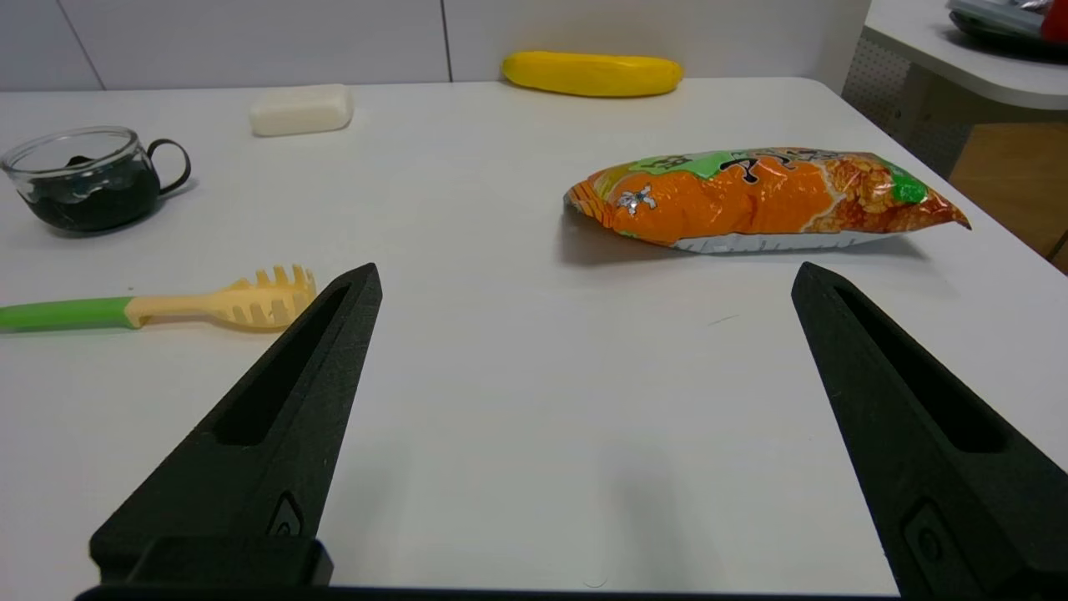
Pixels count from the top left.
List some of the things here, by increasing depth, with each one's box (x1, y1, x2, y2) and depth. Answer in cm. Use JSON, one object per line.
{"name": "yellow green pasta fork", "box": [0, 265, 316, 330], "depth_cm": 27.8}
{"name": "orange snack bag", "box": [565, 148, 970, 253], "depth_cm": 30.7}
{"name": "glass cup", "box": [0, 127, 191, 232], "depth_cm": 34.2}
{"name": "white soap bar", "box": [249, 84, 354, 136], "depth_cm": 49.3}
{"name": "yellow banana", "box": [501, 51, 683, 97], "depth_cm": 55.6}
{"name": "black plate", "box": [950, 12, 1068, 63], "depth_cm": 62.2}

